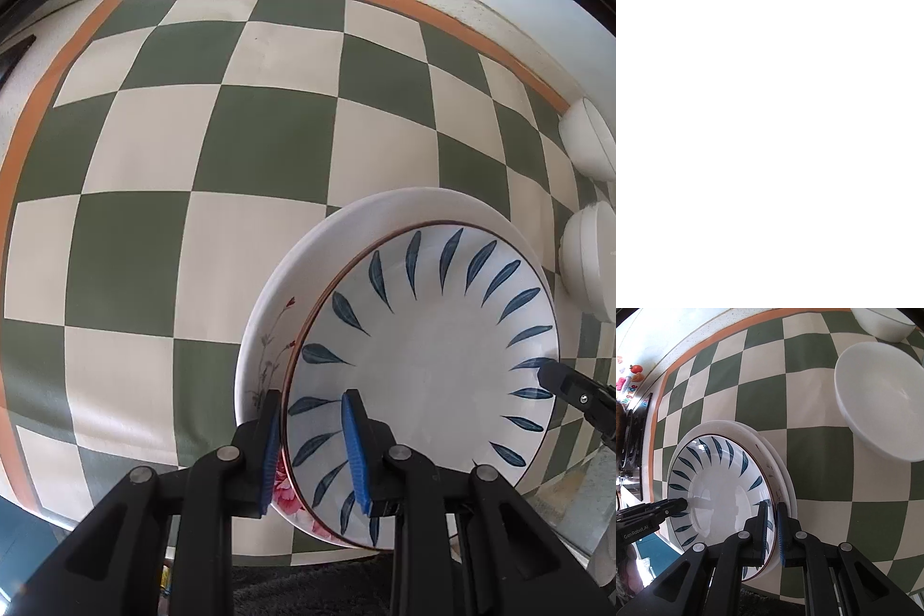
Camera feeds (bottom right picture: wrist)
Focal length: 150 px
**Looking at this photo, what's the depth of the surface at (x=772, y=434)?**
Depth: 6.8 in.

**I'm trying to tell which is farther from the camera, the surface at (x=674, y=370) or the surface at (x=808, y=527).**
The surface at (x=674, y=370).

**Tell me the distance from the camera to the surface at (x=704, y=525).**
Around 7.0 in.

**9 in: is the surface at (x=802, y=424) farther than that from the camera?**
no

**Of the surface at (x=654, y=518) and the surface at (x=789, y=553), which sits deeper in the scene?**
The surface at (x=654, y=518), it's more distant.

**Could you work out the distance between the surface at (x=654, y=518) and the surface at (x=802, y=424)?**
Approximately 8.6 in.

**Can you measure the surface at (x=704, y=525) to the surface at (x=808, y=527)?**
Straight line: 5.5 in.

